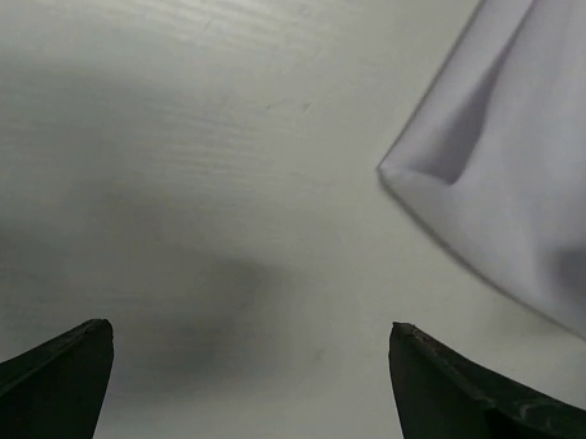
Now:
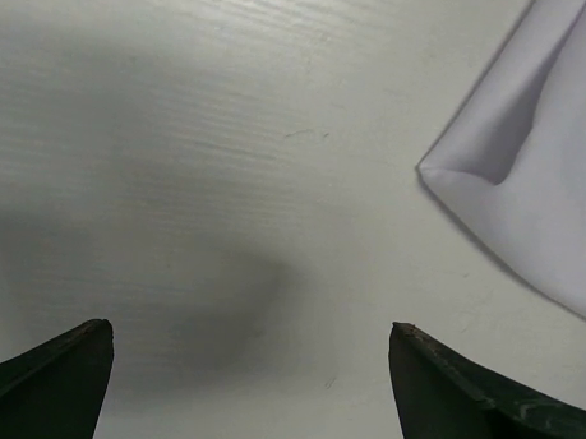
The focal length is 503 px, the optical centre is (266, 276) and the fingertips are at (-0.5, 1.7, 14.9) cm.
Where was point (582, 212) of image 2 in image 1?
[533, 210]
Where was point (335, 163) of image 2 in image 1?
[301, 167]
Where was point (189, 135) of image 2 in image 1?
[166, 153]
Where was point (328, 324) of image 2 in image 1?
[304, 323]
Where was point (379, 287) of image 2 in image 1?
[350, 285]
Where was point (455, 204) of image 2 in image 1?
[414, 203]
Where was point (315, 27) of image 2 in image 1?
[275, 40]
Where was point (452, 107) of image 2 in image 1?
[408, 111]
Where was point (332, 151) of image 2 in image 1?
[297, 156]
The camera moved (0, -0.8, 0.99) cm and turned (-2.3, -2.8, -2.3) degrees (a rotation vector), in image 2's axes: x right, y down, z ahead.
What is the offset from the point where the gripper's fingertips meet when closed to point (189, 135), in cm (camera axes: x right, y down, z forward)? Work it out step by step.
Match in image 1: (166, 153)
Lens distortion: small
Corrected for the turn = (166, 153) rotated by (2.3, 2.8, 2.3) degrees = (196, 129)
Shift in x = 196 − 189 = 7 px, too small to triangulate
Estimated depth ≈ 16.9 cm
Right of the camera = (x − centre x) × depth ÷ focal length = (189 − 266) × 16.9 ÷ 503 = -2.6 cm
Down from the camera = (y − centre y) × depth ÷ focal length = (135 − 276) × 16.9 ÷ 503 = -4.7 cm
From the fingertips = (right, down, depth) − fingertips = (-2.6, -4.7, 16.9) − (-0.5, 1.7, 14.9) = (-2.1, -6.4, 2.0) cm
Between the fingers? no
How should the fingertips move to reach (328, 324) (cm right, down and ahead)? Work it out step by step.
Match in image 1: (304, 323)
Lens distortion: small
Corrected for the turn = (304, 323) rotated by (2.3, 2.8, 2.3) degrees = (327, 305)
Shift in y = 305 − 324 = -19 px
Pixels from centre = 305 − 276 = 29 px
Depth = (focal length × move down − pixels from centre × move ahead) ÷ shift = (503 × (-0.8) − 29 × 0.99) ÷ (-19) = (-402.4 − 28.71) ÷ (-19) = -431.11 ÷ (-19) = 22.7 cm
Right of the camera = (x − centre x) × depth ÷ focal length = (328 − 266) × 22.7 ÷ 503 = 2.8 cm
Down from the camera = (y − centre y) × depth ÷ focal length = (324 − 276) × 22.7 ÷ 503 = 2.2 cm
From the fingertips = (right, down, depth) − fingertips = (2.8, 2.2, 22.7) − (-0.5, 1.7, 14.9) = (3.3, 0.5, 7.8) cm
Between the fingers? no
